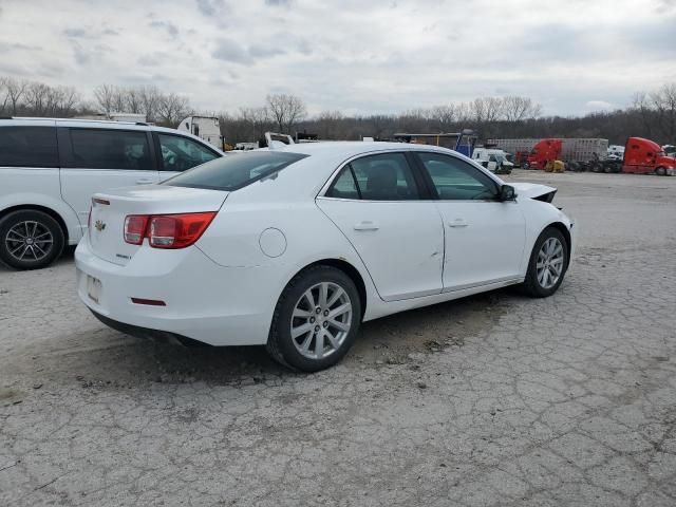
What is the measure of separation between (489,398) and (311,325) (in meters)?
1.20

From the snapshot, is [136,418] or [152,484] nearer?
[152,484]

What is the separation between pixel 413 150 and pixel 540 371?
1.92m

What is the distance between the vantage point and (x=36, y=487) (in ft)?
8.12

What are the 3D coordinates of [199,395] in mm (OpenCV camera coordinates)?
(-860, 880, 3404)

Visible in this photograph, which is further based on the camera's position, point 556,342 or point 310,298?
point 556,342

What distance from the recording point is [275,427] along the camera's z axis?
3027 mm

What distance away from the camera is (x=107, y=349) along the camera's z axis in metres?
4.07

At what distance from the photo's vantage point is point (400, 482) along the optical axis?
2.54 metres

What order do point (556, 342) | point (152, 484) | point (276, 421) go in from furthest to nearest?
1. point (556, 342)
2. point (276, 421)
3. point (152, 484)

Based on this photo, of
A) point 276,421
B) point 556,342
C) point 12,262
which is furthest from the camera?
point 12,262

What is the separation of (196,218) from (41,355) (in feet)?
5.85

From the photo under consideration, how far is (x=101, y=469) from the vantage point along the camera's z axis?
103 inches

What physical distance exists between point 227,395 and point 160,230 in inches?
43.0

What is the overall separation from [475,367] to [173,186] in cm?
250

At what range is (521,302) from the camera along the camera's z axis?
5383 millimetres

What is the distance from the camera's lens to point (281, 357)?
3.53 metres

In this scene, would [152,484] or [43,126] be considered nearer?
[152,484]

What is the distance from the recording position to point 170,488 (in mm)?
2475

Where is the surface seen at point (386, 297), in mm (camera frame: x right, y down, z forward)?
(352, 321, 4023)

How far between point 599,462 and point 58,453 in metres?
2.67

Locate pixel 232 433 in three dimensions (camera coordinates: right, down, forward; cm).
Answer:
(-57, 97, 296)

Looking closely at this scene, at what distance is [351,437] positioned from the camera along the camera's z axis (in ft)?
9.59
